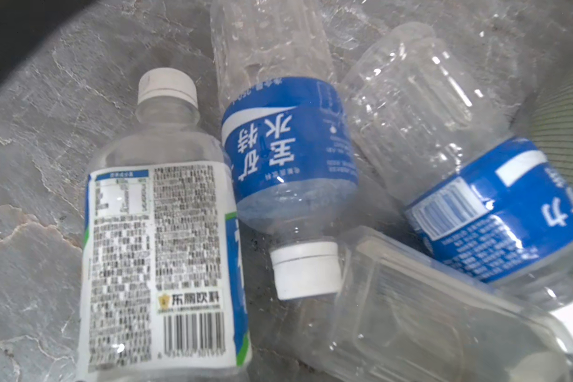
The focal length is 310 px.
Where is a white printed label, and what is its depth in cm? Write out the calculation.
Position in the image: (155, 309)
Opposite edges: (82, 272), (229, 271)
Apparent span = sqrt((229 - 82)^2 + (272 - 271)^2) = 147 px
Actual span: about 5.2 cm
Distance = focal length * actual span / apparent span = 310 * 5.2 / 147 = 11.0 cm
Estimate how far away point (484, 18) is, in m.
0.24
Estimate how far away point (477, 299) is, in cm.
13.0
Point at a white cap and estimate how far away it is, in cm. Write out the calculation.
Position in the image: (304, 264)
Opposite edges: (274, 274), (339, 264)
Apparent span = sqrt((339 - 274)^2 + (274 - 264)^2) = 66 px
Actual span: about 2.8 cm
Distance = focal length * actual span / apparent span = 310 * 2.8 / 66 = 13.2 cm
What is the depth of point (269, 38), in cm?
14.8
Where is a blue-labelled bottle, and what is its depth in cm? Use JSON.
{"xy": [286, 138], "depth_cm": 13.0}
